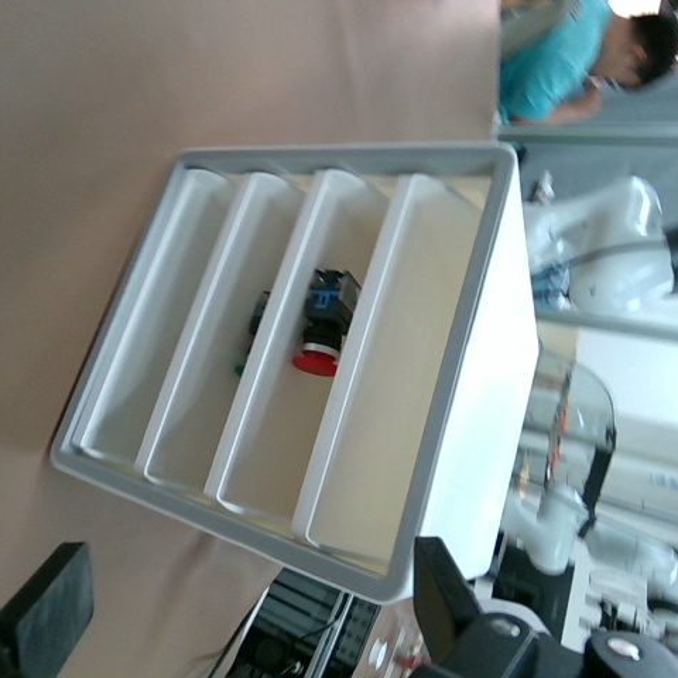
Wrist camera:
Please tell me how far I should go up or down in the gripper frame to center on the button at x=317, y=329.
5.1 centimeters up.
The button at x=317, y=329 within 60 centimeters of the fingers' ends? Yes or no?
Yes.
